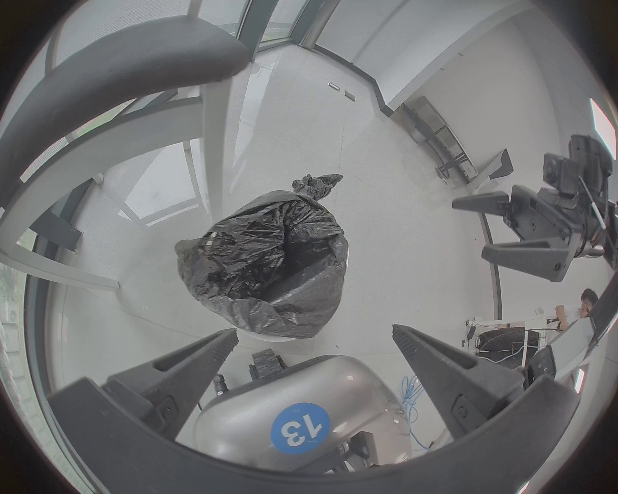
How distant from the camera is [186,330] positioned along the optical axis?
13.59 inches

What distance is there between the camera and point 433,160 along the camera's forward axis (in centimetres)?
172.7

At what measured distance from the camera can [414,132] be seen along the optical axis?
1566mm

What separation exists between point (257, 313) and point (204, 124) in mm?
209

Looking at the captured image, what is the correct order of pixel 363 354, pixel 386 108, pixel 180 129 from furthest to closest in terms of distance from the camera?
pixel 386 108, pixel 363 354, pixel 180 129

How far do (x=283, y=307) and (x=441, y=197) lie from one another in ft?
6.302

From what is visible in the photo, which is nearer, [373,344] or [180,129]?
[180,129]

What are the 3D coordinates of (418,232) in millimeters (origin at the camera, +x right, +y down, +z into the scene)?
(694, -94, 940)

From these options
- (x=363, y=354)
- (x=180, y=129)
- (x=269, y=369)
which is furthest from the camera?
(x=363, y=354)

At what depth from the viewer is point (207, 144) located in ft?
0.479

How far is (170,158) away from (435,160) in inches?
108.57

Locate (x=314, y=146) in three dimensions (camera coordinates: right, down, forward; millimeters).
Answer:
(30, -487, 734)

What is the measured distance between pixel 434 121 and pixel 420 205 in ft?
7.117

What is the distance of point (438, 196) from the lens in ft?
4.426

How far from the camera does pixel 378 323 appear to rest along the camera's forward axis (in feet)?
2.040

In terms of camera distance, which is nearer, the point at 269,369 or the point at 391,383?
the point at 269,369

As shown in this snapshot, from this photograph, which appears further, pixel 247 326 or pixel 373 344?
pixel 373 344

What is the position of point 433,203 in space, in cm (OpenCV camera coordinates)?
(108.5, -37.9, 122.0)

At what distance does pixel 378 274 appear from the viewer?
2.255 feet

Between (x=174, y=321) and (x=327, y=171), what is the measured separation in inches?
31.24

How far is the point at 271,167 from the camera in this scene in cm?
59.6

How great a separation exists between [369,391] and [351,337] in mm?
298

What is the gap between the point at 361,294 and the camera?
620mm
